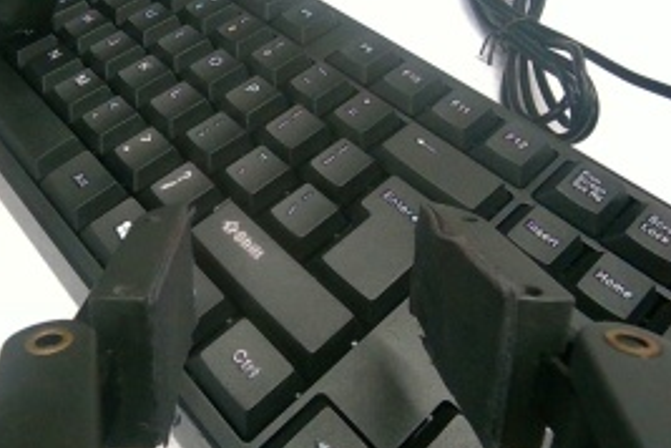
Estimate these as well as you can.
The Ctrl key at (242, 373) — how wide is it in reality? Answer in metres.
Something like 0.018 meters.
gripper aperture needed for the Shift key at (247, 263)? Answer in metres.
Approximately 0.018 meters.
I'd like the distance from the camera to the keyboard. Answer in metres.
About 0.177 meters.
